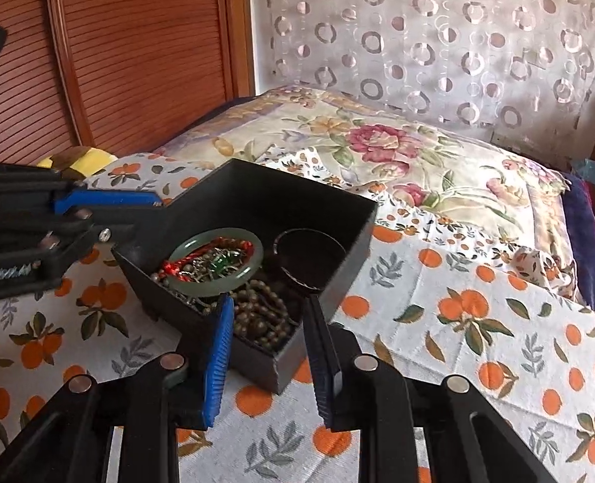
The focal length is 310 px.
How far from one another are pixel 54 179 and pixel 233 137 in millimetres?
833

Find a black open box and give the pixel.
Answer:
(249, 190)

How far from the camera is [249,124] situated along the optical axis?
0.979m

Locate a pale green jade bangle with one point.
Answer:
[190, 242]

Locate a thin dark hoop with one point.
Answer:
(305, 239)

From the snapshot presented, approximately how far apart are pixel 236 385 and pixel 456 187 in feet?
2.785

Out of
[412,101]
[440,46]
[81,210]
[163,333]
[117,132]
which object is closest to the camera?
[81,210]

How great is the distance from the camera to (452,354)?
17.6 centimetres

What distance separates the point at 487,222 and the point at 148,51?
44.72 inches

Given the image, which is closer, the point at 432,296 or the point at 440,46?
the point at 432,296

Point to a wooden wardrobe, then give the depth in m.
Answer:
(120, 17), 0.622 m

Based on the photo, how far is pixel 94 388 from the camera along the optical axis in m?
0.059

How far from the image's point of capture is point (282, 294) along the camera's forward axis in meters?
0.186

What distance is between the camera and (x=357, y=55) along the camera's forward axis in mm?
1690

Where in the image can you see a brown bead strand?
[255, 291]

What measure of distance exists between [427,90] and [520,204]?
3.980ft

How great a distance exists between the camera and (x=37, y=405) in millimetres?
129

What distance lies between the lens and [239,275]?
0.618ft

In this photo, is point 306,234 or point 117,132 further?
point 117,132

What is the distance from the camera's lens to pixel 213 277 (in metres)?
0.189

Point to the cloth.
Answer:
(469, 315)

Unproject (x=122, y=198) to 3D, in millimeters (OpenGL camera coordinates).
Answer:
(-90, 22, -139)

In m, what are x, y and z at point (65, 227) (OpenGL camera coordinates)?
(-0.084, 0.004, -0.088)
